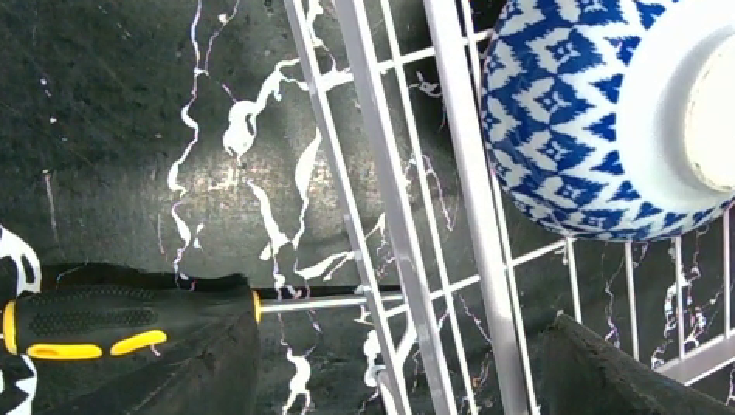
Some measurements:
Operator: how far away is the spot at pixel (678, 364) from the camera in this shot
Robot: The depth at the spot at pixel (678, 364) is 32.0 cm.
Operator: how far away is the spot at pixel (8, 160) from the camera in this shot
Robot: The depth at the spot at pixel (8, 160) is 22.6 cm.
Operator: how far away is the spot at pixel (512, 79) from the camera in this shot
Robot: The depth at the spot at pixel (512, 79) is 20.7 cm.
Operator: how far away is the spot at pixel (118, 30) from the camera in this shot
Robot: The depth at the spot at pixel (118, 30) is 22.5 cm.
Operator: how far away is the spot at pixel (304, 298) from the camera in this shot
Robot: The depth at the spot at pixel (304, 298) is 27.0 cm.
